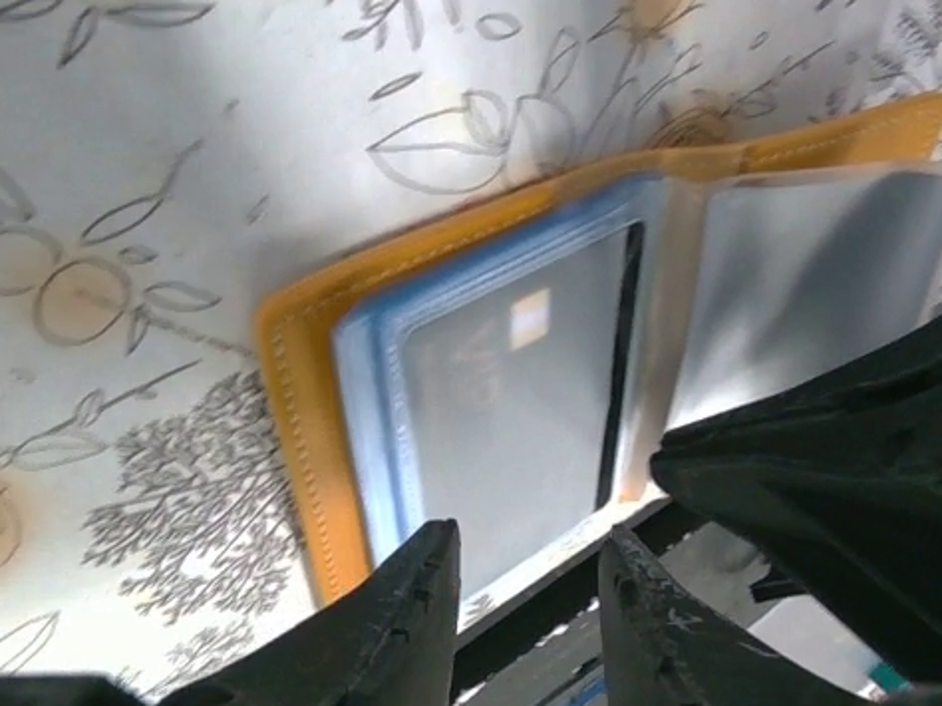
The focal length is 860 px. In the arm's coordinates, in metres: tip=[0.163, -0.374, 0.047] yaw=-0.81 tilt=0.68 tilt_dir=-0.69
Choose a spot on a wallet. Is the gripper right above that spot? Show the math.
Wallet: pixel (382, 307)
Spot straight below the gripper: (441, 455)
Gap right in the image ~ -0.006 m
Gap up in the image ~ 0.037 m
Image right, in the arm's axes = (cos(yaw), sin(yaw)) = (cos(-0.81), sin(-0.81)) = (0.689, -0.724)
Image up, in the arm's axes = (-sin(yaw), cos(yaw)) = (0.724, 0.689)
Move = gap right * image right + gap up * image up = -0.006 * (0.689, -0.724) + 0.037 * (0.724, 0.689) = (0.023, 0.030) m
Target = tip + move = (0.163, -0.374) + (0.023, 0.030) = (0.186, -0.344) m
Length of the move = sqrt(0.023**2 + 0.030**2) = 0.038 m
Lined up (within 0.02 m)? 0.038 >= 0.02, so no
